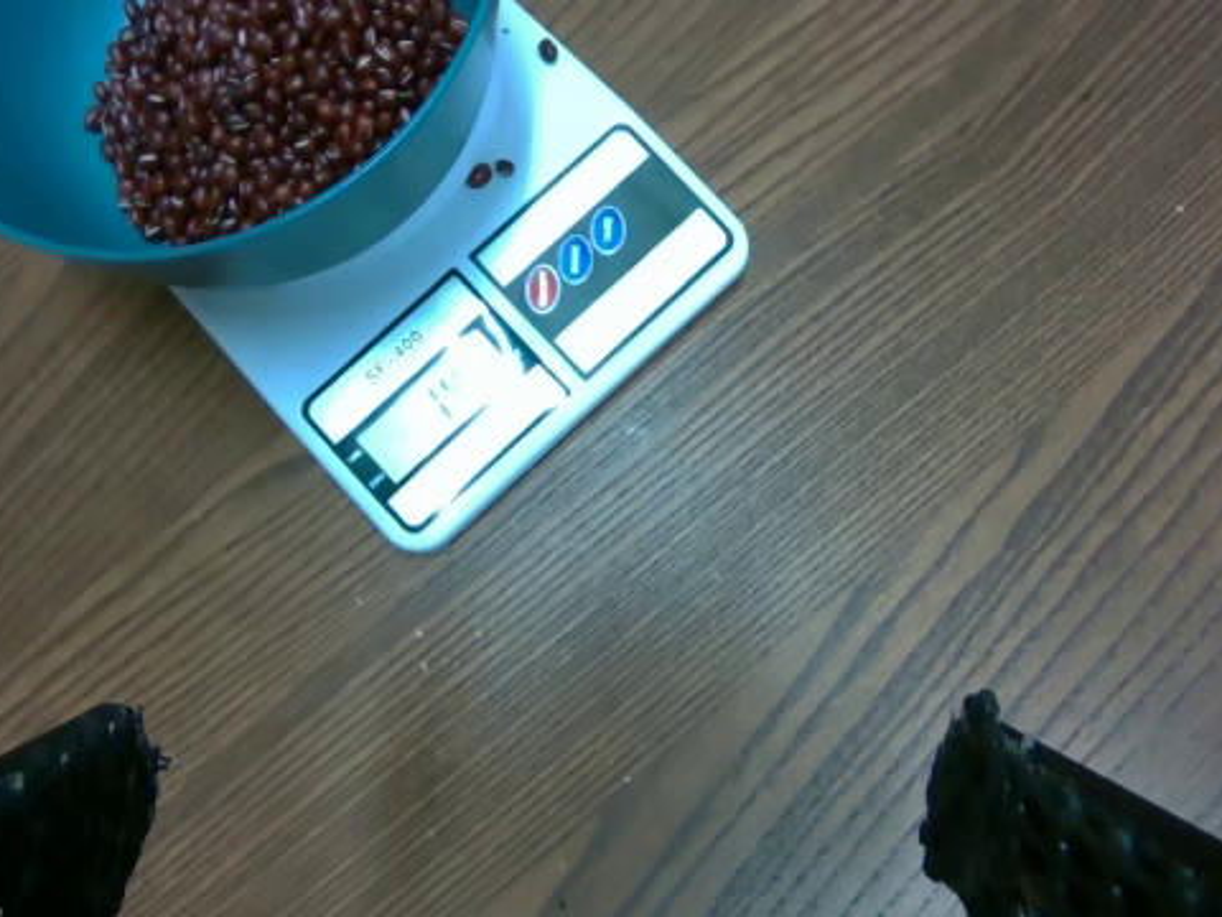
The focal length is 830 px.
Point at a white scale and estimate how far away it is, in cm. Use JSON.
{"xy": [436, 355], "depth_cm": 26.5}
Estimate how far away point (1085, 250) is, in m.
0.271
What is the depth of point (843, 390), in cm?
27.1
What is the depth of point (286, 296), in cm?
26.9
